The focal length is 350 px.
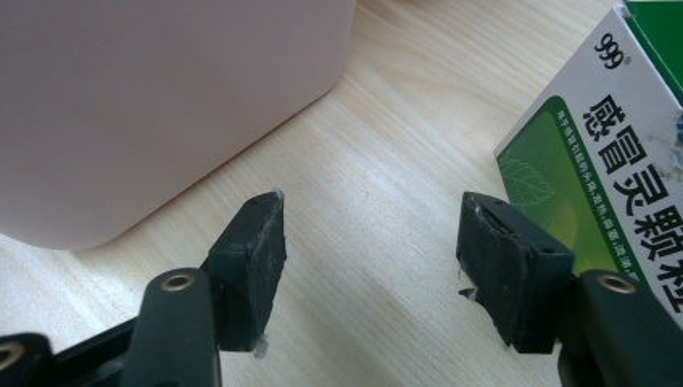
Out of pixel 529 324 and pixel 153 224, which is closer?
pixel 529 324

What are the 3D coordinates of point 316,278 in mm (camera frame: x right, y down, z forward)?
(-9, 32, 131)

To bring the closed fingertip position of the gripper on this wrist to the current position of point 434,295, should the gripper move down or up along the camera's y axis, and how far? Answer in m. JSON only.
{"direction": "down", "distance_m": 0.032}

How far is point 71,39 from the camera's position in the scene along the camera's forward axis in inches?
2.39

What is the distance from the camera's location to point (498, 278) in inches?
3.04

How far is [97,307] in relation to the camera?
0.120 meters

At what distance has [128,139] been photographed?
0.274 feet

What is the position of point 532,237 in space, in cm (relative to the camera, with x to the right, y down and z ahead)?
(3.9, 0.9, 7.2)

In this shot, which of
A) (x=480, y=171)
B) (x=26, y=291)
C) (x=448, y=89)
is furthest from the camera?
(x=448, y=89)

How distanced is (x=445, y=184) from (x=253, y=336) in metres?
0.108

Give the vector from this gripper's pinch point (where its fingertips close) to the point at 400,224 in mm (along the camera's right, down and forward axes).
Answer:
(16, 6, 32)

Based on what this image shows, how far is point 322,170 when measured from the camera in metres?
0.152

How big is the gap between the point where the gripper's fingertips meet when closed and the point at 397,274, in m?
0.035

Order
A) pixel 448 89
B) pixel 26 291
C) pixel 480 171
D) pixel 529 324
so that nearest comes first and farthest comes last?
pixel 529 324 < pixel 26 291 < pixel 480 171 < pixel 448 89

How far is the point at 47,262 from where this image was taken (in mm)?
126

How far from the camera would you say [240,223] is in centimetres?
8.1

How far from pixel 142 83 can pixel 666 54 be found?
129 mm

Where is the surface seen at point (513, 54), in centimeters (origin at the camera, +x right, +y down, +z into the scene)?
(9.7, -7.9, 19.7)

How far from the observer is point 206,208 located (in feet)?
0.459

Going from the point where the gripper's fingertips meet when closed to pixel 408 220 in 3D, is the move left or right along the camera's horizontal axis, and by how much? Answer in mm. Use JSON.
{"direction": "right", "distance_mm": 19}

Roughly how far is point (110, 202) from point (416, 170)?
0.383 ft

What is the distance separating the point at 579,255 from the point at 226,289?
0.360 ft

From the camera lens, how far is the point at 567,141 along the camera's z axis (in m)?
0.118

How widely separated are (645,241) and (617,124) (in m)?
0.033

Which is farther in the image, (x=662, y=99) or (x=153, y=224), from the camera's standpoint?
(x=153, y=224)
